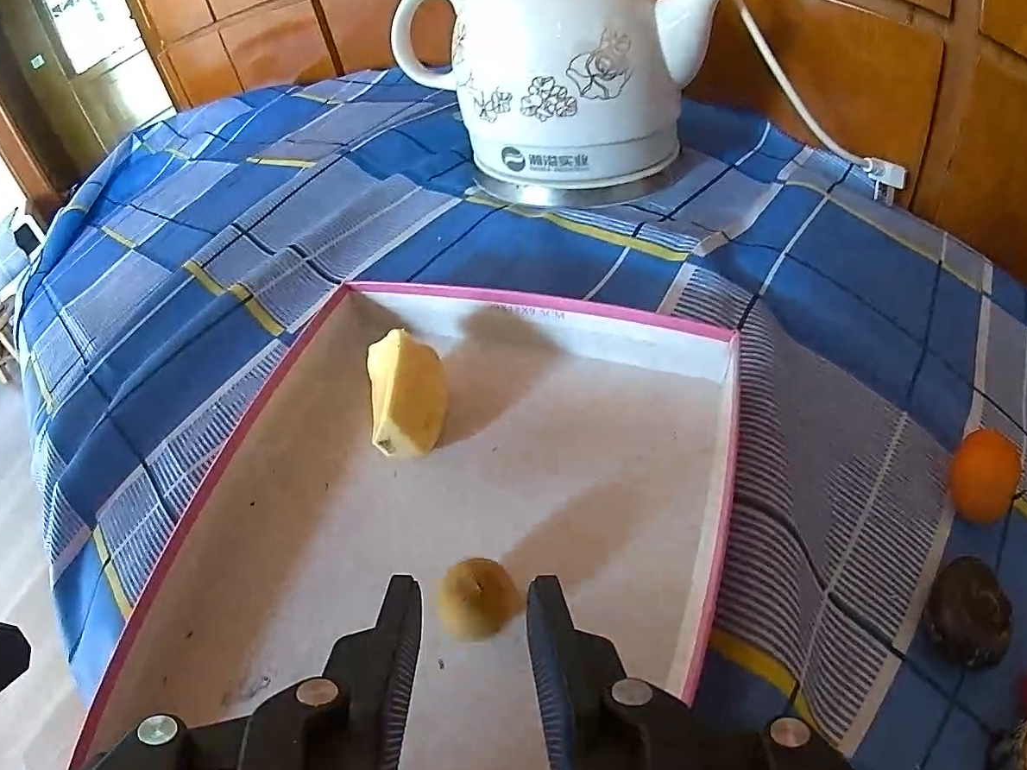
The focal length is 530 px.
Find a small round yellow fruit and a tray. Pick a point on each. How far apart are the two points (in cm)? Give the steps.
Small round yellow fruit: pixel (476, 596), depth ≈ 16.1 cm
Tray: pixel (582, 459), depth ≈ 20.1 cm
Offset across the image ≈ 5.8 cm
Depth offset = 20.1 - 16.1 = 4.0 cm
Straight-line distance = sqrt(offset across the image^2 + depth offset^2) = sqrt(5.8^2 + 4.0^2) = 7.0 cm
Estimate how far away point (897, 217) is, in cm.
26.3
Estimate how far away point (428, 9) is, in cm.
46.0
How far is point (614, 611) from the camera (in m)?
0.167
